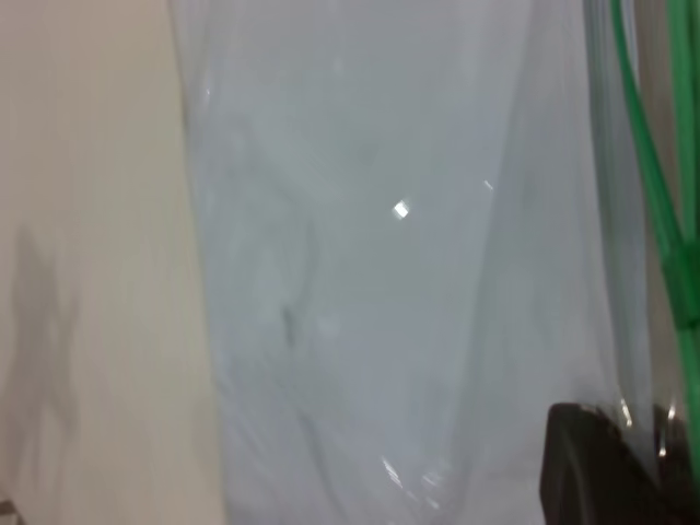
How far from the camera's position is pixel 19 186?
19.99 inches

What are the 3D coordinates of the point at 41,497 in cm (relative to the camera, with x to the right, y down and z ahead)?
(-21.3, 16.1, 47.3)

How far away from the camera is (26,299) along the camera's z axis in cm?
49.7

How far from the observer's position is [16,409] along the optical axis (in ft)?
1.692

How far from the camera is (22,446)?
1.661ft

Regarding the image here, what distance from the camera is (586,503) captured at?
90 millimetres

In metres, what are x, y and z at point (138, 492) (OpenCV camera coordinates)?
(-0.110, 0.121, 0.360)

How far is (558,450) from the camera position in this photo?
107mm

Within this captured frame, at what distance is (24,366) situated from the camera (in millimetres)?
501

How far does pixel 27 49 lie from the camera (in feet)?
1.614

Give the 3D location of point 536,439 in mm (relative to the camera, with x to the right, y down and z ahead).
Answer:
(47, 42, 164)

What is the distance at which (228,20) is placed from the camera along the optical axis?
28.7 centimetres
